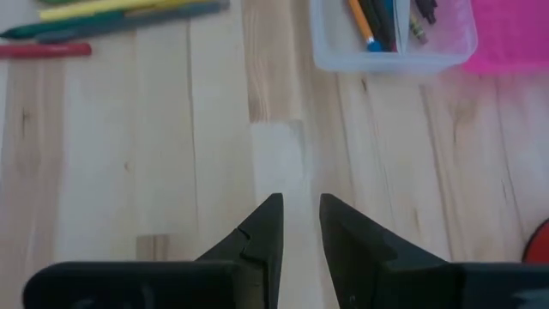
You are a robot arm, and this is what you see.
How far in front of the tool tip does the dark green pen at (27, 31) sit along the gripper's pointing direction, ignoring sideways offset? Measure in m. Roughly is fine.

0.13 m in the pointing direction.

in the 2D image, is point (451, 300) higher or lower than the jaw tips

Point (451, 300) is lower in the 2D image.

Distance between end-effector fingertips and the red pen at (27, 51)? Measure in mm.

It measures 240 mm.

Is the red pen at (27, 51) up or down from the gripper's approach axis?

Go up.

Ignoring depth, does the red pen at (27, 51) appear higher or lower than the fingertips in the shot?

The red pen at (27, 51) is higher in the shot.

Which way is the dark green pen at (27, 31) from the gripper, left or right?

Easy: left.

